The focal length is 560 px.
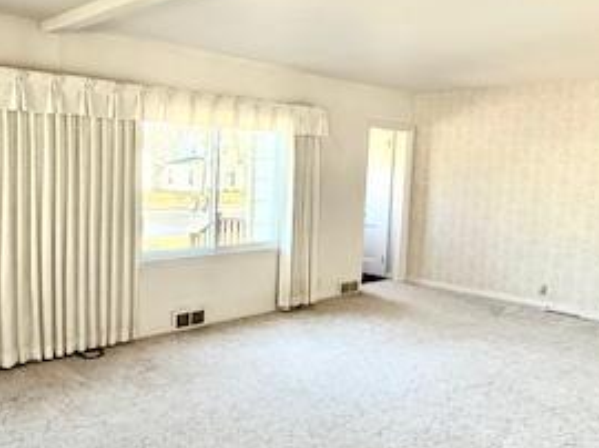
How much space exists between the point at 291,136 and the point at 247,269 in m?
1.31

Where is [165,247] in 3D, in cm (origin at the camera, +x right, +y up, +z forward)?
(-115, -19, 452)

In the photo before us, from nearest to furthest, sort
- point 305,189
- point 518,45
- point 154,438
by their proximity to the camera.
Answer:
point 154,438 < point 518,45 < point 305,189

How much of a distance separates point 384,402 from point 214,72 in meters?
2.92

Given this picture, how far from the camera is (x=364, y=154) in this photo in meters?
6.33

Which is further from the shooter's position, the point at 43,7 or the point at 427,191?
the point at 427,191

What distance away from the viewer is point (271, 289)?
541 cm

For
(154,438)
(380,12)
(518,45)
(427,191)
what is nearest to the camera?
(154,438)

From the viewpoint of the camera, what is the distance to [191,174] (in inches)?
185

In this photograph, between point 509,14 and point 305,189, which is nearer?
point 509,14

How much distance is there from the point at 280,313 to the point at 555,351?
7.31 feet

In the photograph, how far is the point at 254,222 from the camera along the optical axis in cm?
531

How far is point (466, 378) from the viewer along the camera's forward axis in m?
4.04

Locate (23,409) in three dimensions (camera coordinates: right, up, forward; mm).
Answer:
(-1573, -1043, 2933)

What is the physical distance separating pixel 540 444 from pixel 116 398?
2.31 meters

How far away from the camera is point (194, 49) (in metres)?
4.50

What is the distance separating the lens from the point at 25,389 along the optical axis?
3.19m

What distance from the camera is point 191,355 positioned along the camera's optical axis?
13.2ft

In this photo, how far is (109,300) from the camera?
4015mm

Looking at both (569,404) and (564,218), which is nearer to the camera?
(569,404)

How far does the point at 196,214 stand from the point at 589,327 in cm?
368

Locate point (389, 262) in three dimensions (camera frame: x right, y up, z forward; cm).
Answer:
(101, -48, 727)

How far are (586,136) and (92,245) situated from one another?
4.76 m
